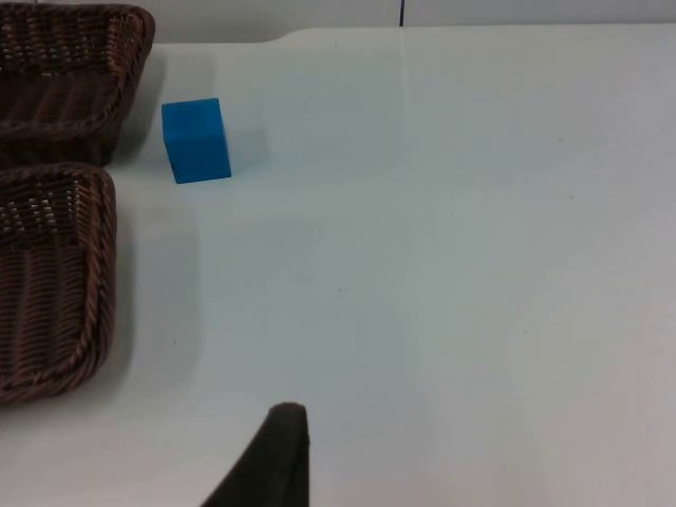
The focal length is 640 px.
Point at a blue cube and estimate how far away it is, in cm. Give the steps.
Pixel: (195, 141)
Endpoints: (189, 100), (201, 181)
Apparent size = sqrt((201 - 189)**2 + (181 - 100)**2) = 82 px
Physical size ~ 6.9 cm
Depth = focal length * physical size / apparent size = 640 * 6.9 / 82 = 53.9 cm
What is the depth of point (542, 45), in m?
0.695
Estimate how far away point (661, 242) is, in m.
0.513
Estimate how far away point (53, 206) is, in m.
0.488
